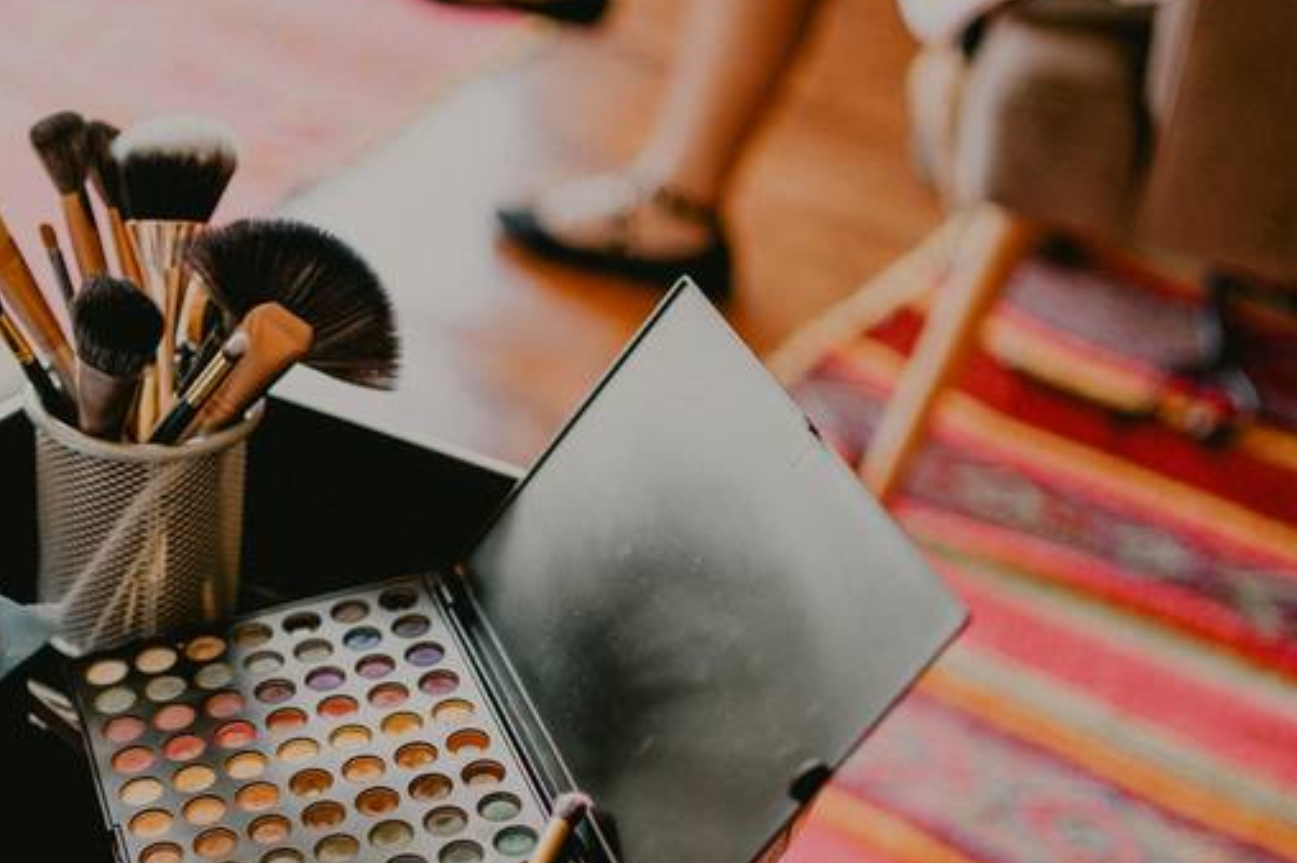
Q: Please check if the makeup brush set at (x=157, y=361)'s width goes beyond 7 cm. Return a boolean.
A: True
